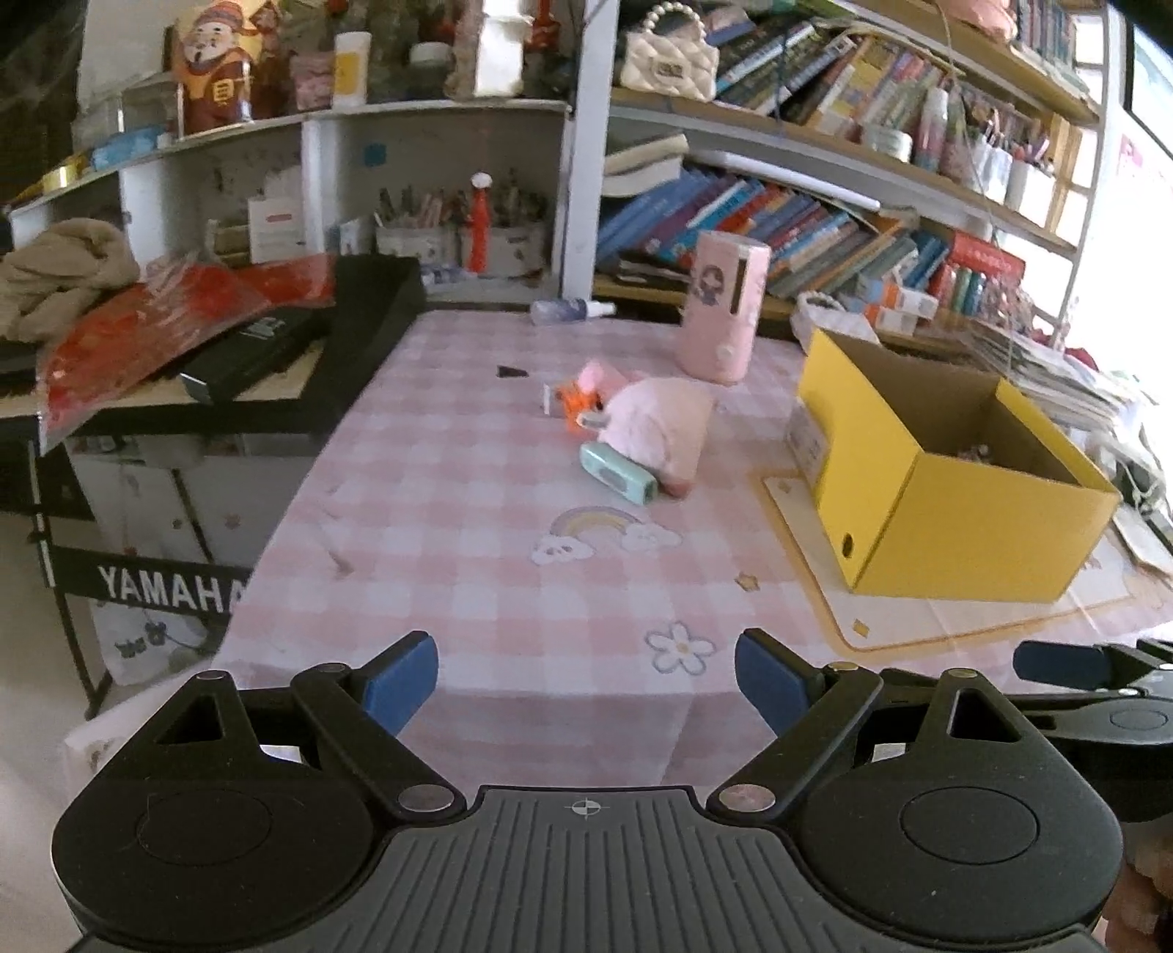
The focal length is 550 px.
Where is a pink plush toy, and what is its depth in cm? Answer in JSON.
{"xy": [657, 421], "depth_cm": 38.3}
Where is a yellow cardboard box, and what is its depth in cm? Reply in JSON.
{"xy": [918, 520], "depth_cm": 30.5}
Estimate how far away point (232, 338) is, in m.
0.48
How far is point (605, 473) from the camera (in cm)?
41.2
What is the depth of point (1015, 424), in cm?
42.5
